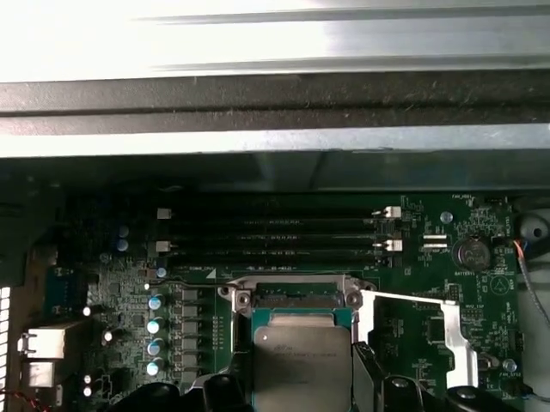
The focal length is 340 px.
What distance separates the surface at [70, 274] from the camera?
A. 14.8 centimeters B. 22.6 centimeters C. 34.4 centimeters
B. 22.6 centimeters
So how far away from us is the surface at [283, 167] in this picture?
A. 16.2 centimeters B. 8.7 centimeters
A. 16.2 centimeters
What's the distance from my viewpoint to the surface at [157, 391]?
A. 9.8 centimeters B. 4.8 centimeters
A. 9.8 centimeters
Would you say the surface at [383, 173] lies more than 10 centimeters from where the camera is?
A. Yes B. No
A. Yes
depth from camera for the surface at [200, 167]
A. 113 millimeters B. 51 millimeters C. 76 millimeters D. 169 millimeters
D. 169 millimeters
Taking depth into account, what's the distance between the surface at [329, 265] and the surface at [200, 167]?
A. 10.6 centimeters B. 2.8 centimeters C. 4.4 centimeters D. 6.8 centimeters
A. 10.6 centimeters
